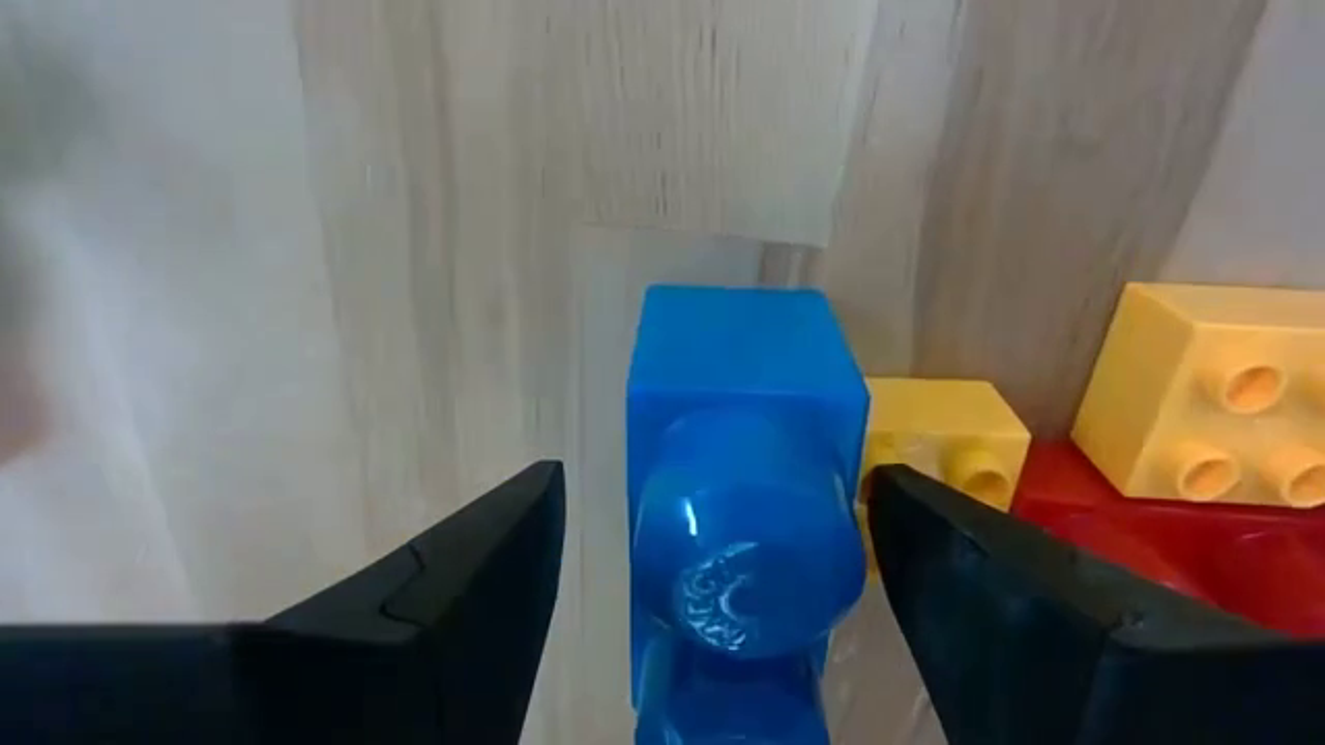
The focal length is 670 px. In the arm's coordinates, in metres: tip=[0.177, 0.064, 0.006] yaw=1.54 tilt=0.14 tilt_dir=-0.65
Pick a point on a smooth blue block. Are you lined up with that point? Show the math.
Smooth blue block: pixel (748, 400)
Going straight down, the gripper lands at: (729, 495)
Gap right in the image ≈ 0.001 m
Gap up in the image ≈ 0.024 m
Image right, in the arm's axes = (cos(yaw), sin(yaw)) = (cos(1.54), sin(1.54)) = (0.031, 1.000)
Image up, in the arm's axes = (-sin(yaw), cos(yaw)) = (-1.000, 0.031)
Move = gap right · image right + gap up · image up = 0.001 · (0.031, 1.000) + 0.024 · (-1.000, 0.031) = (-0.024, 0.002) m
New position = tip + move = (0.177, 0.064) + (-0.024, 0.002) = (0.153, 0.066) m
Distance to move = √((-0.024)² + 0.002²) = 0.024 m
Lined up (within 0.02 m)? 0.024 ≥ 0.02, so no
